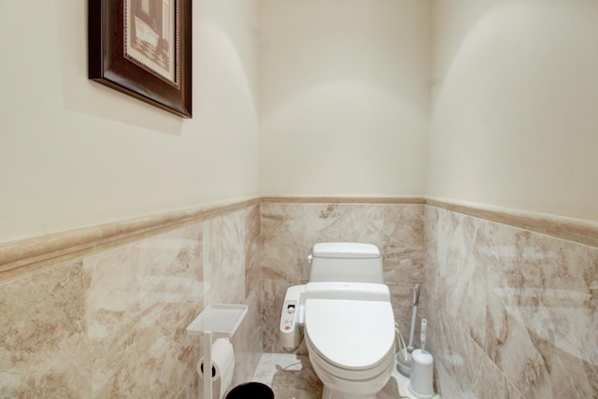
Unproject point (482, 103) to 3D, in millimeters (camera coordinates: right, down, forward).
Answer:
(776, -407, 1189)

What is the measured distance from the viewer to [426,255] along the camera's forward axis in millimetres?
1809

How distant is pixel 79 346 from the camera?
54cm

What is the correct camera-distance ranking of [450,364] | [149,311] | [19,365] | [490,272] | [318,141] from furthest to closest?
[318,141] > [450,364] > [490,272] > [149,311] > [19,365]

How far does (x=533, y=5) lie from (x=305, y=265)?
1623 mm

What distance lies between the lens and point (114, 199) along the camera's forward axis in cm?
64

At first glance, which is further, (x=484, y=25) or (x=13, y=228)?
(x=484, y=25)

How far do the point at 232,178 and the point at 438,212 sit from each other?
3.82 feet

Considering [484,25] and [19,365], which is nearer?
[19,365]

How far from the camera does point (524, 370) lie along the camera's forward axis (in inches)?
34.5

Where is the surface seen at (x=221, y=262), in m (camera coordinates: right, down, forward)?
(-0.33, 0.27, 1.22)

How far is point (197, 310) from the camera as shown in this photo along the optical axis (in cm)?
100

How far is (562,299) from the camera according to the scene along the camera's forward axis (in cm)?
74

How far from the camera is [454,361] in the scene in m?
1.36

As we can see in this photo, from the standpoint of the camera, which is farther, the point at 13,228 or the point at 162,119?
the point at 162,119

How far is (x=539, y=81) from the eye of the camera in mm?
859

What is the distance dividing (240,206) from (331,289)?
668 mm

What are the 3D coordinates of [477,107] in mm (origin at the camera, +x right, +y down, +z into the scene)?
(783, -400, 1231)

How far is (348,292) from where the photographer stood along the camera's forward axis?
1.52 metres

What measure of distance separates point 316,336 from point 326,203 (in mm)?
875

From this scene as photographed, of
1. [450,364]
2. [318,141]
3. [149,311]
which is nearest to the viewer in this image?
[149,311]

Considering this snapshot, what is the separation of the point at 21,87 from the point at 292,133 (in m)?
1.54

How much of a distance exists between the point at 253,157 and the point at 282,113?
0.38m
